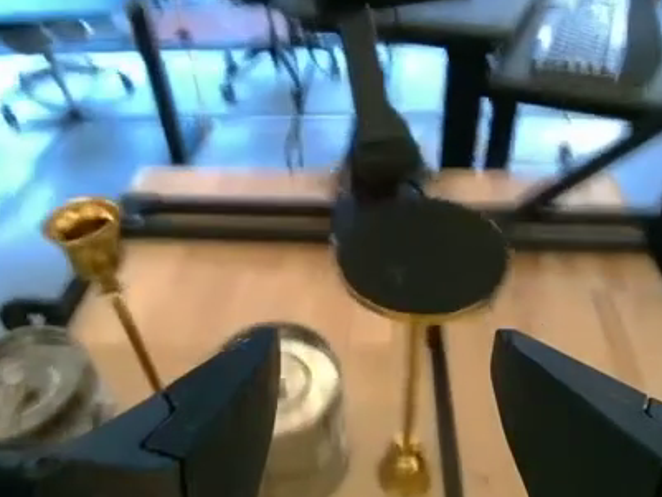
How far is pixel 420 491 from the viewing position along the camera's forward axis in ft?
1.069

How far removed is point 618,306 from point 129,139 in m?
2.593

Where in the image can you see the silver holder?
[289, 402]

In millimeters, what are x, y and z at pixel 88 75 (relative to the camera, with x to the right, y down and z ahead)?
(-1470, -1049, 3249)

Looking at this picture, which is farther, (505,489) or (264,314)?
(264,314)

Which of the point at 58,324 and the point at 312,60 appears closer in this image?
the point at 58,324

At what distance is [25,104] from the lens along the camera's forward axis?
10.097 feet

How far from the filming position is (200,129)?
2.690 meters

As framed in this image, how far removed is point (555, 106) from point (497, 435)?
2.040ft

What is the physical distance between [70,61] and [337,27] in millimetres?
3331

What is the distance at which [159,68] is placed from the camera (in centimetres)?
217.7

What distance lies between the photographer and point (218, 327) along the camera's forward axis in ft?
2.052

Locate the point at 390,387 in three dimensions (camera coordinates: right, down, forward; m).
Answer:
(0.043, 0.101, 0.386)

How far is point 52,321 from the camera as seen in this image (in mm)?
634

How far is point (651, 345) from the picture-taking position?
57.6 centimetres

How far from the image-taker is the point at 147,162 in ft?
8.422

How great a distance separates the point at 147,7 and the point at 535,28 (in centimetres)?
152.5

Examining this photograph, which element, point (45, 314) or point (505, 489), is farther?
point (45, 314)
